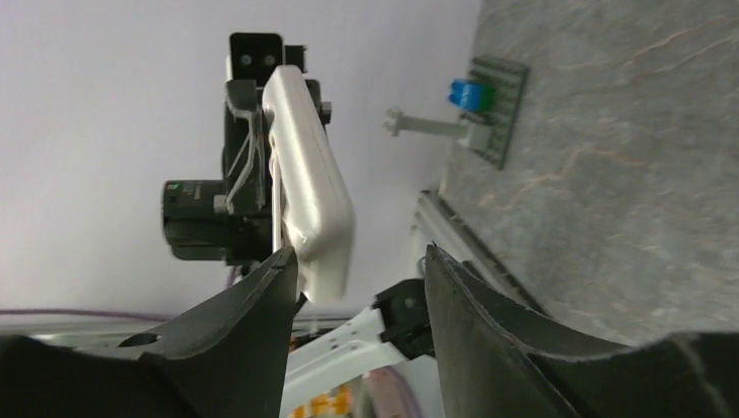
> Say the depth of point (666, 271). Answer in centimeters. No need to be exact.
Around 34 cm
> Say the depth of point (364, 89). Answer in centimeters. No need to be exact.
Around 71 cm
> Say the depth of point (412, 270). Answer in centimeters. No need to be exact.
Around 86 cm
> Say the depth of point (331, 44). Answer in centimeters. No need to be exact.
Around 67 cm
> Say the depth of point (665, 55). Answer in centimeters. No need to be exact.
Around 34 cm
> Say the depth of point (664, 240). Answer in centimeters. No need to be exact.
Around 34 cm
